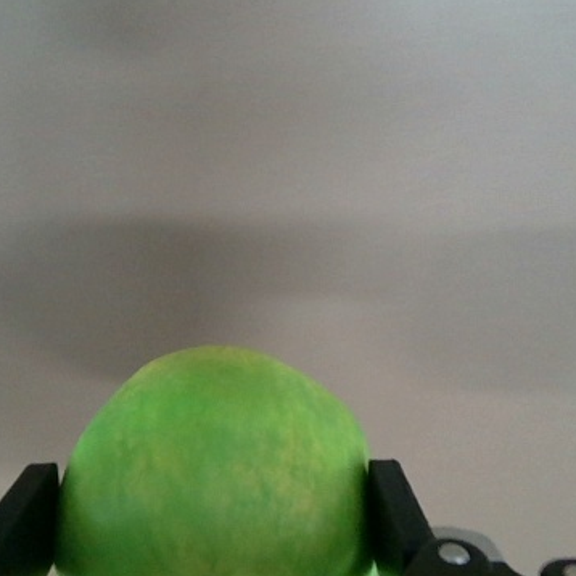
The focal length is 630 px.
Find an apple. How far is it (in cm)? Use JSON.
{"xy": [213, 507], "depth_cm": 12.4}
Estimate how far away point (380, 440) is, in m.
0.315
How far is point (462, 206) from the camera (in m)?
0.256
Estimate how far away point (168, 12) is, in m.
0.232
